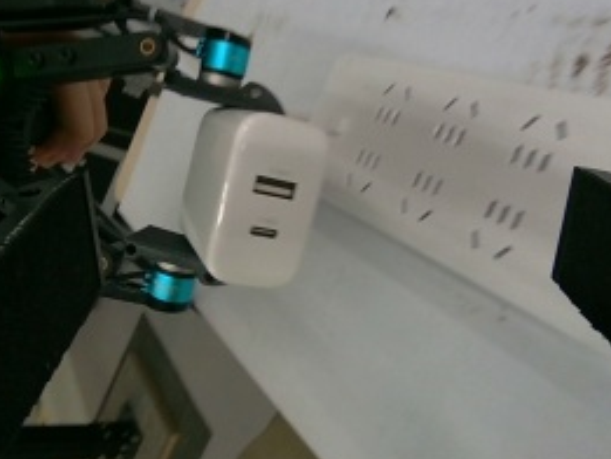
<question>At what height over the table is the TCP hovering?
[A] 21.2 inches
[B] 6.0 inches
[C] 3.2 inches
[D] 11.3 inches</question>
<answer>B</answer>
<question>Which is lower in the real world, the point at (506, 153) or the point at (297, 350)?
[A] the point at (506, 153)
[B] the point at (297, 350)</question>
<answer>B</answer>
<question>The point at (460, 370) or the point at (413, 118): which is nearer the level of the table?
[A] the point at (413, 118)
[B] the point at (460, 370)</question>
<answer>B</answer>
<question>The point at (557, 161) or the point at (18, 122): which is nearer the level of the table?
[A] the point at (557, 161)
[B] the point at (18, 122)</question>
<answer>A</answer>
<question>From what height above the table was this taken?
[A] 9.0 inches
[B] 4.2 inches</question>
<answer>A</answer>
